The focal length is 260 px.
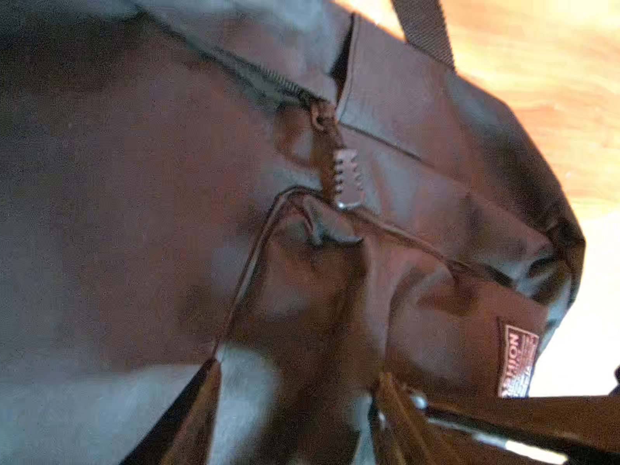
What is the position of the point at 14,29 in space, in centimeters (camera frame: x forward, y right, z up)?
(8.5, -10.9, 7.0)

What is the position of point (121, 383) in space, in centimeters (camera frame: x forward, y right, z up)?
(10.2, -7.7, -5.8)

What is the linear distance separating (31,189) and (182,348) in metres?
0.081

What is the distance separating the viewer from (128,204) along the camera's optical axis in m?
0.101

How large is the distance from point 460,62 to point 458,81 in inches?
0.49

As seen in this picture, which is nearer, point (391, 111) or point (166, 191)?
point (166, 191)

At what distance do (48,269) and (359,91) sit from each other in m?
0.156

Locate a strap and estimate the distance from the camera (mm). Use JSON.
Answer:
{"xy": [422, 32], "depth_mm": 155}

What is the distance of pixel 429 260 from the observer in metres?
0.147

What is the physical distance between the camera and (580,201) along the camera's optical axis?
242 mm

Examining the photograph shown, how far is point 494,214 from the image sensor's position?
6.81 inches

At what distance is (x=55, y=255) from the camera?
0.301 feet

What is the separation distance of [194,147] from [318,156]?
0.058 meters

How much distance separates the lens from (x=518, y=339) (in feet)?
0.502

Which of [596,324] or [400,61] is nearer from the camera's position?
[400,61]

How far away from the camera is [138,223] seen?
10.3 centimetres

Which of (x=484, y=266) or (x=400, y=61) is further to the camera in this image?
(x=484, y=266)

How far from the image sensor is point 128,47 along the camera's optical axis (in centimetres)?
9.8
